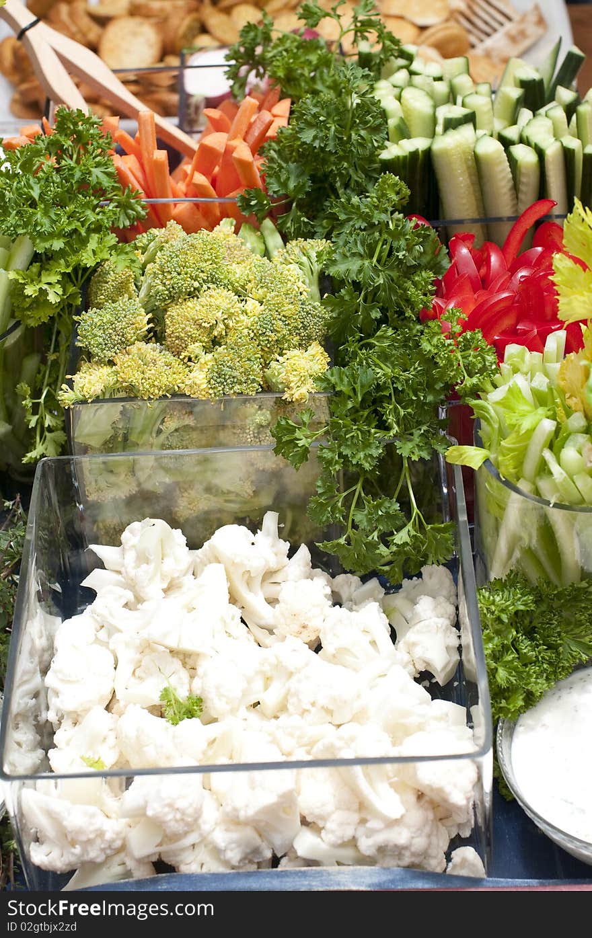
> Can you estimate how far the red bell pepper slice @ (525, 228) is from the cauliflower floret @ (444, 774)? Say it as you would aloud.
Thirty-four centimetres
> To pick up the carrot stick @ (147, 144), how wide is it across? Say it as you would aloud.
One centimetre
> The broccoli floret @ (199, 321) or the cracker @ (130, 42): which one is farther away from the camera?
The cracker
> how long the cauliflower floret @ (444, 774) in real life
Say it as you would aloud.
Five centimetres
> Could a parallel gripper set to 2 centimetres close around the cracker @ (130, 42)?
No
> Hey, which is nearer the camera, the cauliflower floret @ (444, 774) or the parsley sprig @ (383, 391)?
The cauliflower floret
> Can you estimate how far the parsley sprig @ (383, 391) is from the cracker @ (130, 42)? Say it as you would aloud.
Sixty-three centimetres
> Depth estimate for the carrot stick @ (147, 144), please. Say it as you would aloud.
Eighty-two centimetres
